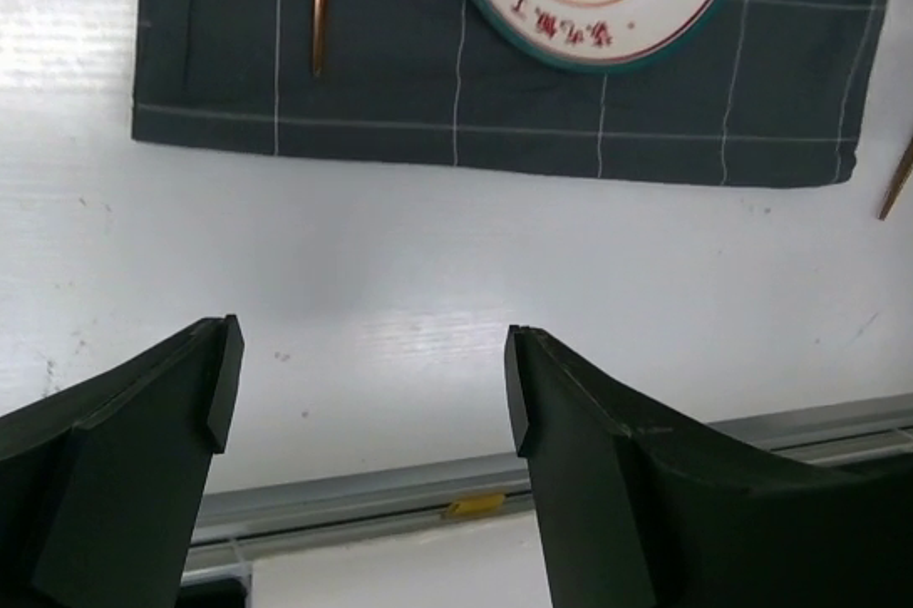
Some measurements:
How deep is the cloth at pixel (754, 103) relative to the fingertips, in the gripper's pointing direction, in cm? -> 27.6 centimetres
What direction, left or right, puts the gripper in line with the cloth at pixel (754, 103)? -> Right
